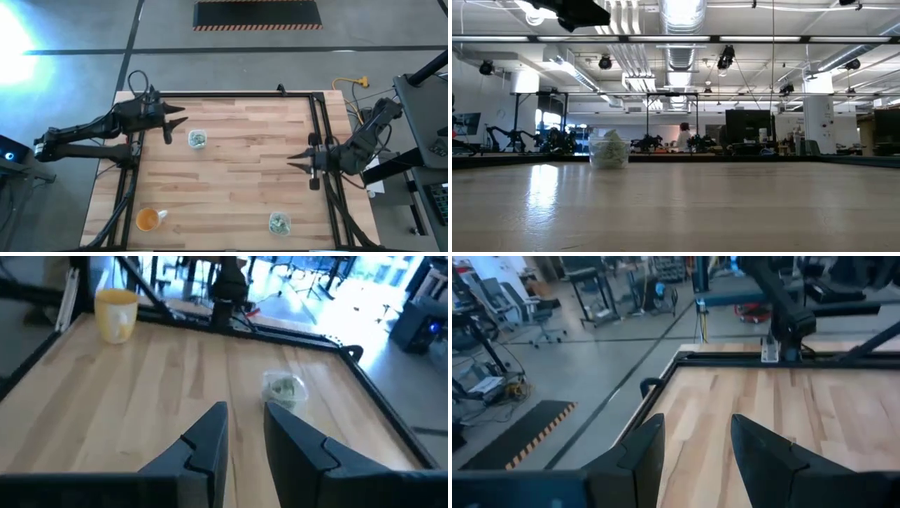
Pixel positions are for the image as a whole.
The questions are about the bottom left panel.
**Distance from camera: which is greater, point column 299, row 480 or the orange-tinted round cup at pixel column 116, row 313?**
The orange-tinted round cup at pixel column 116, row 313 is more distant.

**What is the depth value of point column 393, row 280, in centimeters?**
It's roughly 406.8 centimeters from the lens.

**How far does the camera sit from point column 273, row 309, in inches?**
Approximately 128.5 inches.

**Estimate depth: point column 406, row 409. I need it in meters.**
Maybe 2.190 meters.

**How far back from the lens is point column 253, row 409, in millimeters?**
548 millimeters from the camera.

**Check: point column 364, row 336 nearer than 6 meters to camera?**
yes

